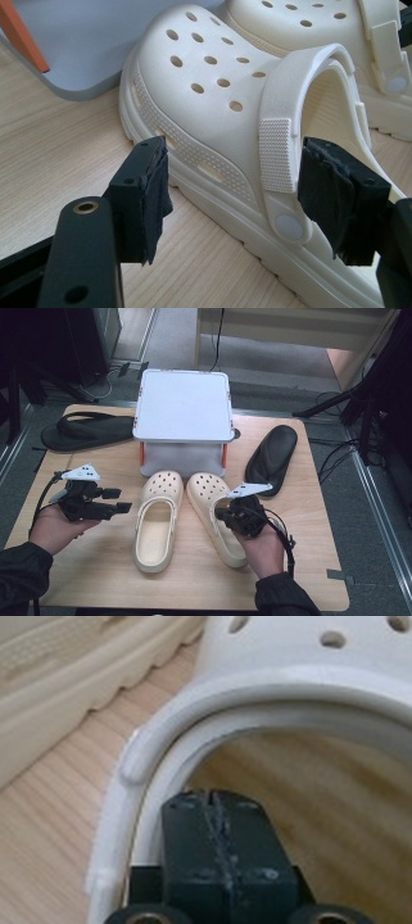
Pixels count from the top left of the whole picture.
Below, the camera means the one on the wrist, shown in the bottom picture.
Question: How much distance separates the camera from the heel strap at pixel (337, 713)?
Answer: about 3.8 inches

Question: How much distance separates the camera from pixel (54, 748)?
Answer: about 8.3 inches

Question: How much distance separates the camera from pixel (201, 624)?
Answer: about 8.9 inches

